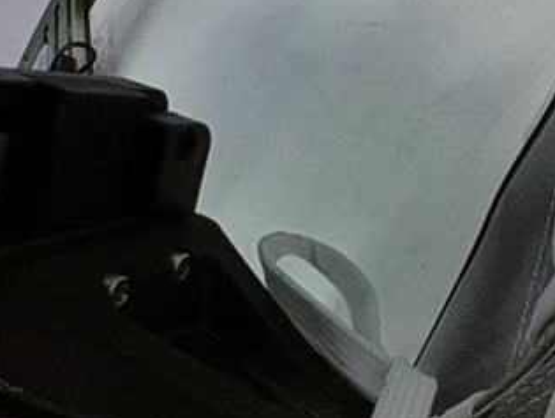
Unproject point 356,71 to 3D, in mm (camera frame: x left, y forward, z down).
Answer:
(-31, 237, -55)

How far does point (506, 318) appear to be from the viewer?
4.72 inches

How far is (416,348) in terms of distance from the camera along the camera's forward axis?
0.187 metres

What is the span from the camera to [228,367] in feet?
0.429

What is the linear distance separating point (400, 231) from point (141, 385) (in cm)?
12.8

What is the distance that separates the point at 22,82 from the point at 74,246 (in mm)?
31

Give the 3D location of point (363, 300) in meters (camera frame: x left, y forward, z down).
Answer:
(-0.029, 0.204, 0.031)

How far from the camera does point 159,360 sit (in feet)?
0.315

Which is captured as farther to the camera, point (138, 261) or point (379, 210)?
point (379, 210)

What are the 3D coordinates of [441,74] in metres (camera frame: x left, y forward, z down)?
(-0.057, 0.203, -0.047)

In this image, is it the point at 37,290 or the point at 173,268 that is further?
the point at 173,268

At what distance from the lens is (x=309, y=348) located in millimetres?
122

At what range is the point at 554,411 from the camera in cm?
9.6

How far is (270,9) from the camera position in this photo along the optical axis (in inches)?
11.74

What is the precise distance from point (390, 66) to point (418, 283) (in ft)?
0.277

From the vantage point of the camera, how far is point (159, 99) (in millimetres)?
138

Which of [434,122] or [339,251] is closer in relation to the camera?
[434,122]

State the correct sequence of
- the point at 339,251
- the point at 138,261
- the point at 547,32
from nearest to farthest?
the point at 138,261
the point at 547,32
the point at 339,251

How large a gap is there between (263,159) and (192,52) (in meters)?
0.117

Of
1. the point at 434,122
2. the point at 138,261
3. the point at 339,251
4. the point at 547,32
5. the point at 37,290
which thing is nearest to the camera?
the point at 37,290

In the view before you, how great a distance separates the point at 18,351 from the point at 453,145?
149mm

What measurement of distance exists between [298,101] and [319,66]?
0.018 metres

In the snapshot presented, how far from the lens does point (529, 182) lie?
130mm
